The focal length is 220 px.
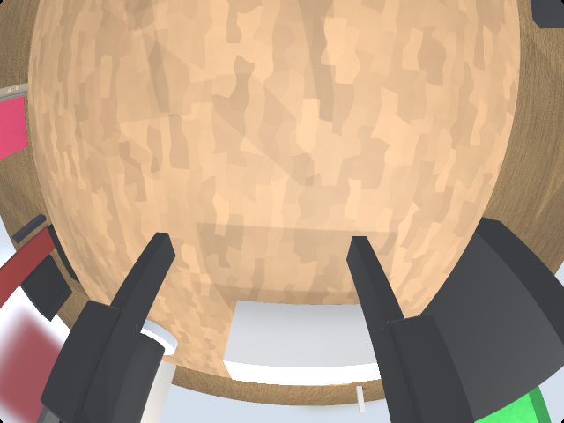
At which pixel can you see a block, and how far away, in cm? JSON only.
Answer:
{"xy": [300, 345], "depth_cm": 16.7}

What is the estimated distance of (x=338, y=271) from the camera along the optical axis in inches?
7.30

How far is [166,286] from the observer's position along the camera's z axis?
212 mm

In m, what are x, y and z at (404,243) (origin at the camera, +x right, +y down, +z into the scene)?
(0.108, 0.028, 0.169)

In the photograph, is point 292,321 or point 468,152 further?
point 292,321

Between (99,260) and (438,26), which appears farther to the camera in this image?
(99,260)

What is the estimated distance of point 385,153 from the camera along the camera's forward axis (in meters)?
0.134

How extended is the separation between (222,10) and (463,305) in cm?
128.2

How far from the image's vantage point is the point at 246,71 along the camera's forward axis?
11.4 cm

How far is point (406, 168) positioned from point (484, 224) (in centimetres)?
129.3

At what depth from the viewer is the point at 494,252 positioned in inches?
24.40

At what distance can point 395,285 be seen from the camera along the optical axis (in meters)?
0.194

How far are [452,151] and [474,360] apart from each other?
3.662 feet

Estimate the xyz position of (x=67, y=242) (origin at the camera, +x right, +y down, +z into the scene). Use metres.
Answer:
(-0.304, 0.044, 0.199)

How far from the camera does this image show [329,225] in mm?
163

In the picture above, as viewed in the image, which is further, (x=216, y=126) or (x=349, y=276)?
(x=349, y=276)

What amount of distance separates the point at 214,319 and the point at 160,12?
0.306m

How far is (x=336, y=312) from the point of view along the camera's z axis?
19.9 cm
